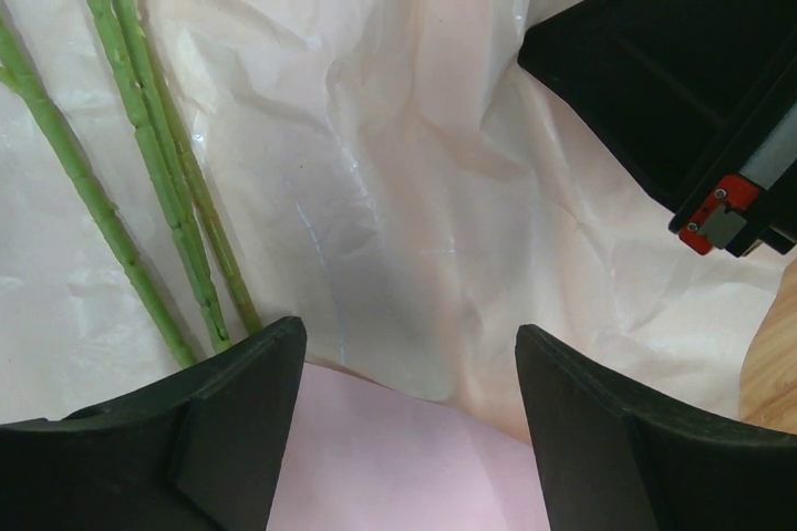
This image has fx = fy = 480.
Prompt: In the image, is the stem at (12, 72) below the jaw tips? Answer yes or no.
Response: No.

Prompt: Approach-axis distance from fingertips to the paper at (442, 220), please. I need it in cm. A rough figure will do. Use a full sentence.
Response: In the gripper's forward direction, the gap from the tips to the paper at (442, 220) measures 4cm.

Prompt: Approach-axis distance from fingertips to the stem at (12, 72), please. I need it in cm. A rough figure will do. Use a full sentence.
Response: In the gripper's forward direction, the gap from the tips to the stem at (12, 72) measures 4cm.

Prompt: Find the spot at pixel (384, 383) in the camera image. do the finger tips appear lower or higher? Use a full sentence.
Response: In the camera image, the finger tips appear higher than the spot at pixel (384, 383).

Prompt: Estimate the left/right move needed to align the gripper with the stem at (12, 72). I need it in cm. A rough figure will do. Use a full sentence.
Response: The left/right gap between the gripper fingers and the stem at (12, 72) measures 10cm to the left.

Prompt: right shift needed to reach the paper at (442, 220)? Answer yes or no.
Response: yes

